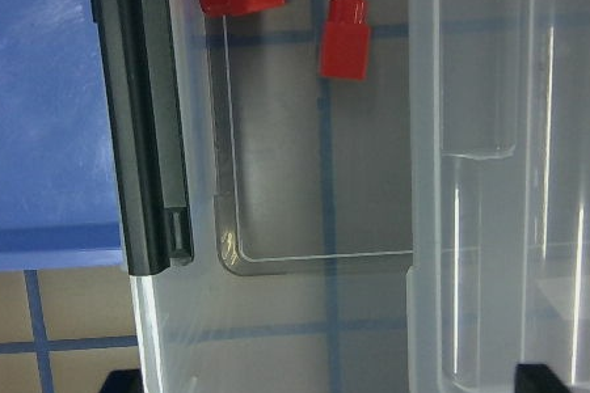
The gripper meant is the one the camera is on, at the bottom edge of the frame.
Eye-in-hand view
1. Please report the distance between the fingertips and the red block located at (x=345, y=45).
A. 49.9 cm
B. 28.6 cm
B. 28.6 cm
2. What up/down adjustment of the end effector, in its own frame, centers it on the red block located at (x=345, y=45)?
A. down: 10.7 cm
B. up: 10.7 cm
B. up: 10.7 cm
